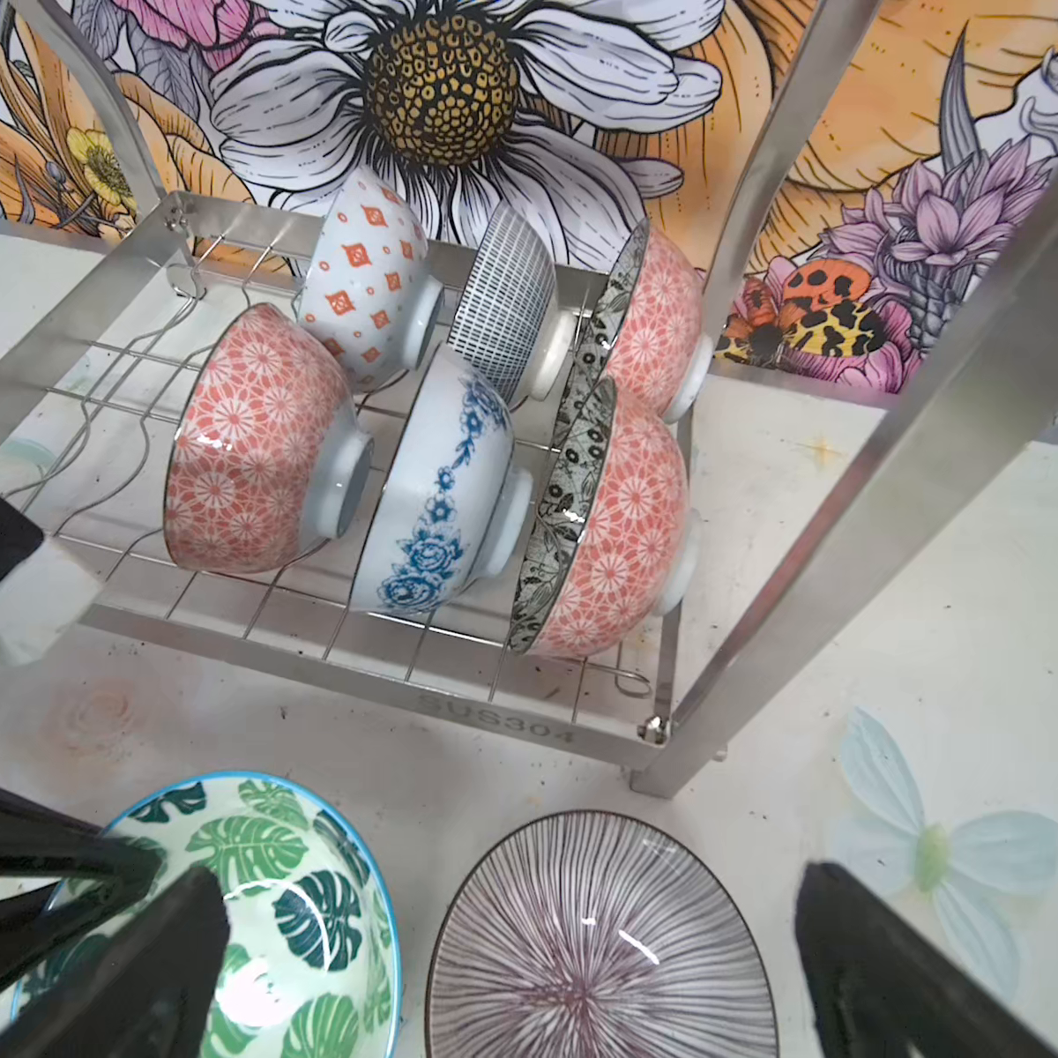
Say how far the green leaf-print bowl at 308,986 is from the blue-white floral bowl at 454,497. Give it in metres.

0.18 metres

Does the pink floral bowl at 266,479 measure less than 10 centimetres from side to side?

Yes

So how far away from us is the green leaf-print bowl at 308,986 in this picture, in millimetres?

222 millimetres

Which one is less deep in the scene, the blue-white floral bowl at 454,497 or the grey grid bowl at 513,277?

The blue-white floral bowl

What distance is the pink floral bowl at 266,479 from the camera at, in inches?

9 inches

